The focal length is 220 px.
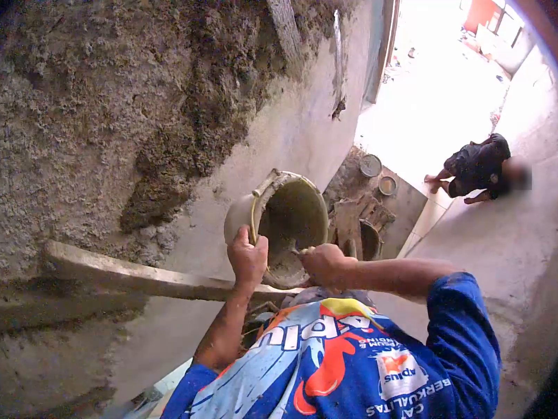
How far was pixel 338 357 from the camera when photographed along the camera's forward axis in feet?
0.673

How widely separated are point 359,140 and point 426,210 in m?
1.035

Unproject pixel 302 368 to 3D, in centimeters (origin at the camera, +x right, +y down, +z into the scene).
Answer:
(3.3, 18.4, 20.0)

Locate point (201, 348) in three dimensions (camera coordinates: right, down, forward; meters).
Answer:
(-0.147, 0.273, 0.337)

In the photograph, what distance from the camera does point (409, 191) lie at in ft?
6.409

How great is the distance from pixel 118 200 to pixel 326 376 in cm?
45.6

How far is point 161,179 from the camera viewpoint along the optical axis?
0.407 meters

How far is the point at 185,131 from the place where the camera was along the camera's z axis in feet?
1.310

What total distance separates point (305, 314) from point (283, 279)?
0.538 ft

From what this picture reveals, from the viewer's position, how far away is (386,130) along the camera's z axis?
1806 millimetres

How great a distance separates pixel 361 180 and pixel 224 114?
193.1 cm

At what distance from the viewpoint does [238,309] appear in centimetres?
37.6

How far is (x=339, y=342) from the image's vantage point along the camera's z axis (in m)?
0.237

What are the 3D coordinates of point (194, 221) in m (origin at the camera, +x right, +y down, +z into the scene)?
(-0.242, 0.033, 0.584)

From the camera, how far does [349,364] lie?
0.602ft

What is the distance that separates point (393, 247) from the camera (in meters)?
1.941

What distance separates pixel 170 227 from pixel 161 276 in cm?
14.5
